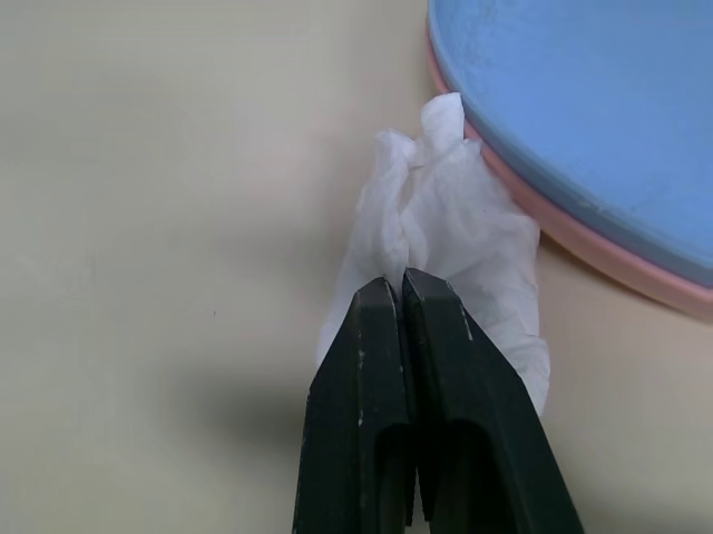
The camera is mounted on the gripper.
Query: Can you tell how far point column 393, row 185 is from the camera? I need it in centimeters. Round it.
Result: 11cm
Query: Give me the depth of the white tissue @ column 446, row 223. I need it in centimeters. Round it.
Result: 10cm
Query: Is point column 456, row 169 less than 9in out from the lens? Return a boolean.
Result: true
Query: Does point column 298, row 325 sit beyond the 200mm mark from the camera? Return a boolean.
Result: false
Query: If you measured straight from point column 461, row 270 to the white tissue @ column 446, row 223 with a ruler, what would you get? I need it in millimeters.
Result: 12mm
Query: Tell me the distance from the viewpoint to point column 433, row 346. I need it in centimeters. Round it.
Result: 6cm
